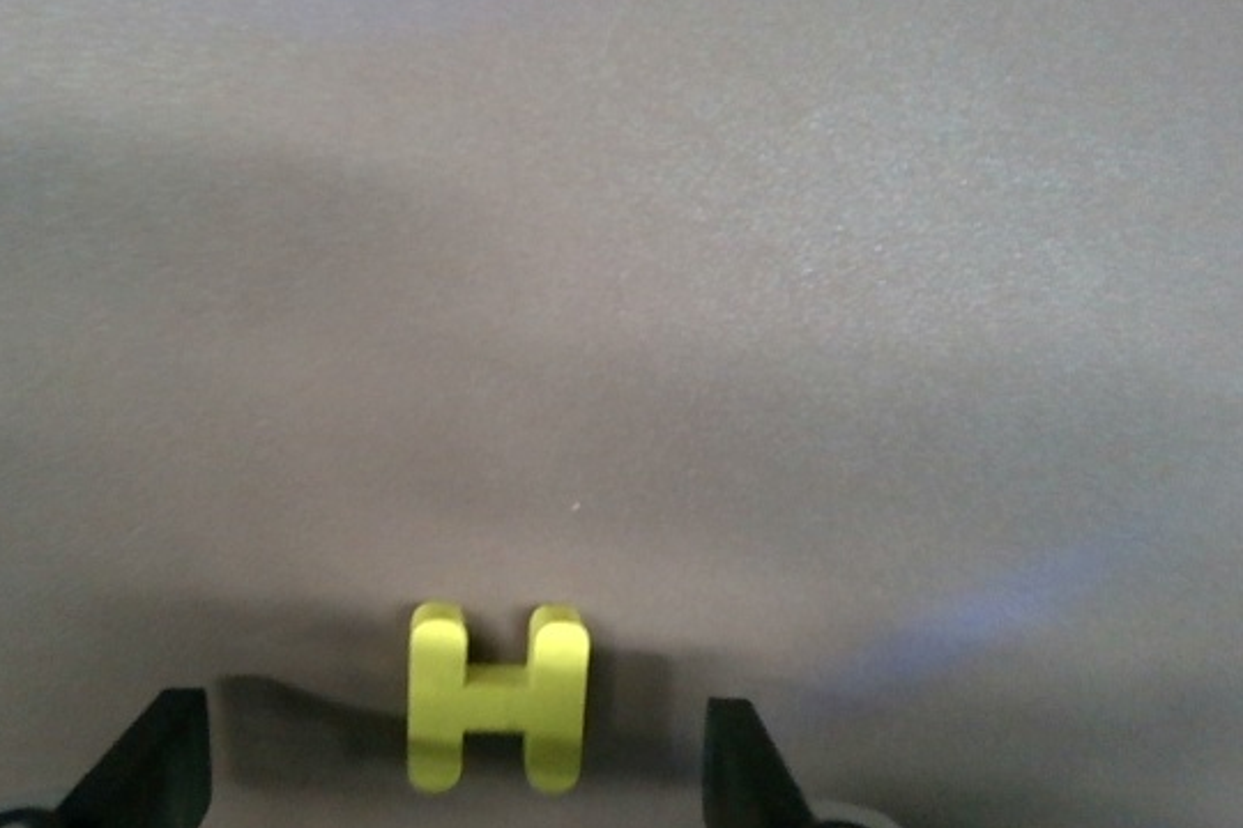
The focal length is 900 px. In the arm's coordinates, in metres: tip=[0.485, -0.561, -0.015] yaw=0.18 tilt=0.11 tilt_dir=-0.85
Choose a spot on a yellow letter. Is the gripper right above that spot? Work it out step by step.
Yellow letter: at (456, 698)
Spot straight below the gripper: (457, 744)
Error right in the picture ≈ 0.000 m
Error up in the picture ≈ 0.017 m
Picture right, in the arm's axes = (cos(yaw), sin(yaw)) = (cos(0.18), sin(0.18)) = (0.984, 0.179)
Picture up, in the arm's axes = (-sin(yaw), cos(yaw)) = (-0.179, 0.984)
Move = error right × picture right + error up × picture up = 0.000 × (0.984, 0.179) + 0.017 × (-0.179, 0.984) = (-0.003, 0.017) m
Goal = tip + move = (0.485, -0.561) + (-0.003, 0.017) = (0.482, -0.544) m
Distance to move = √((-0.003)² + 0.017²) = 0.017 m
Lined up (within 0.02 m)? 0.017 < 0.02, so yes
